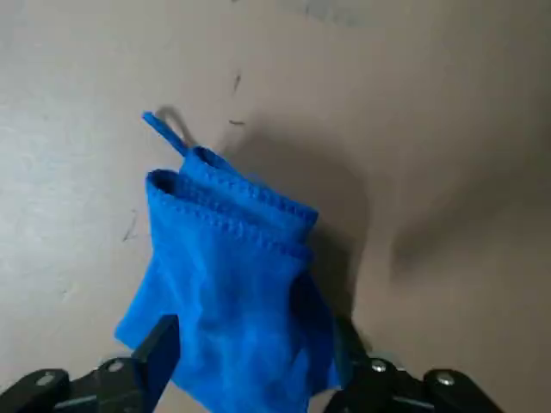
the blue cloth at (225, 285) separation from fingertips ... 3 cm
